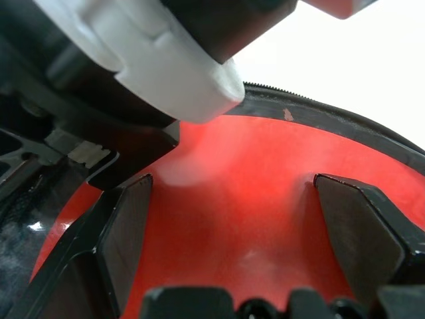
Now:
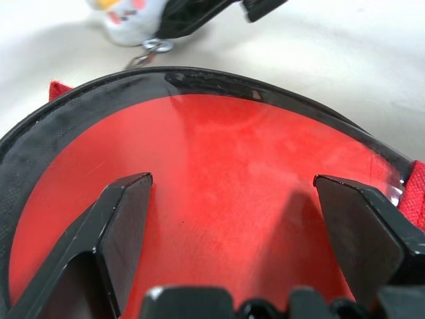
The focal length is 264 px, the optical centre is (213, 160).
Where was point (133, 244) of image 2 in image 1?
on the gripper
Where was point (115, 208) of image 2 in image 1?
on the gripper
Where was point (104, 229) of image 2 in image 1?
on the gripper
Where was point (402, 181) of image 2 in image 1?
out of view
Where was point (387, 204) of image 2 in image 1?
on the gripper
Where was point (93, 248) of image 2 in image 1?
on the gripper
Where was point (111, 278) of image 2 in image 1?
on the gripper
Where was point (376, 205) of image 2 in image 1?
on the gripper
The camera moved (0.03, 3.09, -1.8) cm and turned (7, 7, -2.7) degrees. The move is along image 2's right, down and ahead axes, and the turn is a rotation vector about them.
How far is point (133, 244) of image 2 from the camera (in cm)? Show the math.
In image 1: it moves with the camera, so can't triangulate
Depth ≈ 8.2 cm
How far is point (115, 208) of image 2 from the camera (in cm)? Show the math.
In image 1: it moves with the camera, so can't triangulate
Depth ≈ 6.9 cm
